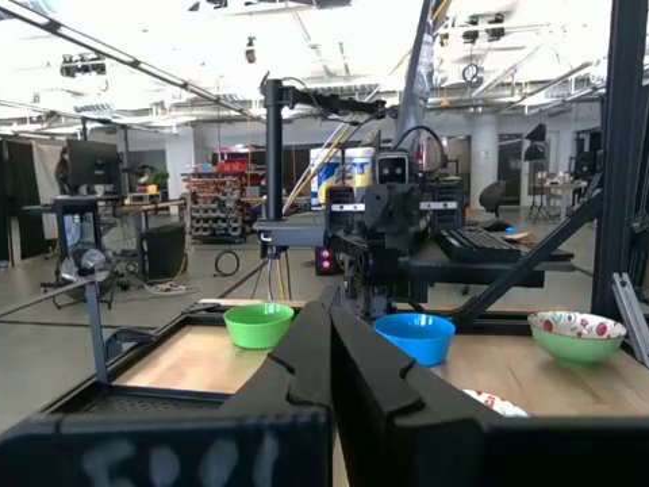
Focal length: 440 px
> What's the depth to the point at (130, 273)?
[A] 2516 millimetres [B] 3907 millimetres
[B] 3907 millimetres
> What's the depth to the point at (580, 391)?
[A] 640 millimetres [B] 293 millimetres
[A] 640 millimetres
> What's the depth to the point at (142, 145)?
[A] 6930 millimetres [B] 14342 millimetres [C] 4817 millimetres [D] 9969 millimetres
[C] 4817 millimetres
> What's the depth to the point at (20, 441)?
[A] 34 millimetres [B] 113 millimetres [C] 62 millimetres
[A] 34 millimetres
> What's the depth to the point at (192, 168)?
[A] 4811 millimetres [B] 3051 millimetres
[A] 4811 millimetres
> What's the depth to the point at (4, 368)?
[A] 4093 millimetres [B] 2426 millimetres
[B] 2426 millimetres
